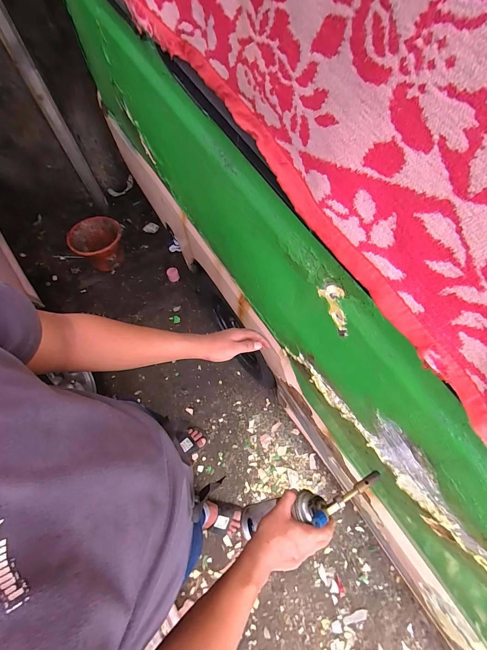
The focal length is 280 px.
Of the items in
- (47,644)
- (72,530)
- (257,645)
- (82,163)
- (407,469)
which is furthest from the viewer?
(82,163)

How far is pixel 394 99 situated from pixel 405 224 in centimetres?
9.5

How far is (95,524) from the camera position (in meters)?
0.235

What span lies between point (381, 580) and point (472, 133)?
1.443 m

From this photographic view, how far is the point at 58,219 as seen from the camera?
158.6 centimetres

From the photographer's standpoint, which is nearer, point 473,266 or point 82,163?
point 473,266

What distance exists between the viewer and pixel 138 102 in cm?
67.8

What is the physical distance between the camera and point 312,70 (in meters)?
0.260

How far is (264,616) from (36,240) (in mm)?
2041

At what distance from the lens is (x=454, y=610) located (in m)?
0.610

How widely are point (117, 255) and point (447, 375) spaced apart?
1619mm

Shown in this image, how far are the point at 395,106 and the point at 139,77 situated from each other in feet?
1.962

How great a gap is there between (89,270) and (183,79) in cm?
136.1

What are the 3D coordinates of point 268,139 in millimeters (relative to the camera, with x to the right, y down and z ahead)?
(30, -225, 343)

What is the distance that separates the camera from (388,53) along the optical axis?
206mm

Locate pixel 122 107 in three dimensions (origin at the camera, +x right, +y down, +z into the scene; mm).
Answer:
(-310, -555, 722)

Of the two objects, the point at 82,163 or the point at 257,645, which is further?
the point at 82,163

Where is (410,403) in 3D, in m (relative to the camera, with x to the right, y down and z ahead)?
(0.217, 0.101, 0.365)

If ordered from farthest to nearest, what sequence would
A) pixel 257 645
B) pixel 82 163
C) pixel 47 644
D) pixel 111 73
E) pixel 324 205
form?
1. pixel 82 163
2. pixel 257 645
3. pixel 111 73
4. pixel 324 205
5. pixel 47 644

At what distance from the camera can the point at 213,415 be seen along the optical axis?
50.71 inches

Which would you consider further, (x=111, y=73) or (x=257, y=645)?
(x=257, y=645)

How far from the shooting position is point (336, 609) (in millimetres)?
1030

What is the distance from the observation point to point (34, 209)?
152.5cm
